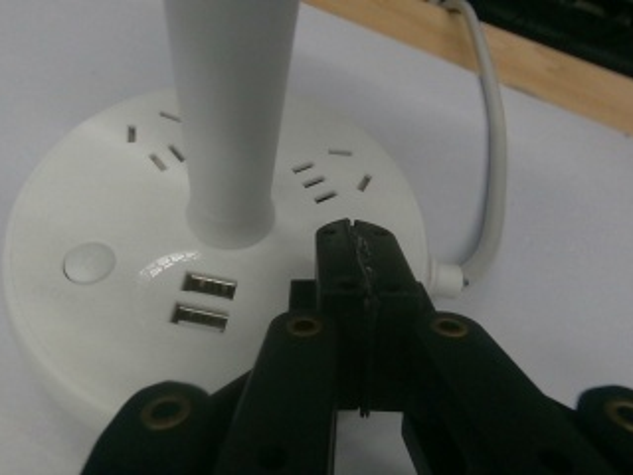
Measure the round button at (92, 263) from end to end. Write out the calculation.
Physical size ≈ 1.2 cm
Opposite edges: (64, 263), (113, 263)
Apparent size = 113 − 64 = 49 px
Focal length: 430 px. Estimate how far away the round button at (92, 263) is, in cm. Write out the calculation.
Distance = focal length × physical size / apparent size = 430 × 1.2 / 49 = 10.5 cm
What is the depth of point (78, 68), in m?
0.19
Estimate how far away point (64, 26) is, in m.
0.20
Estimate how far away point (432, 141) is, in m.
0.20
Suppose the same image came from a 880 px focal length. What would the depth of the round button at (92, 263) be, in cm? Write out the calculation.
Distance = focal length × physical size / apparent size = 880 × 1.2 / 49 = 21.6 cm
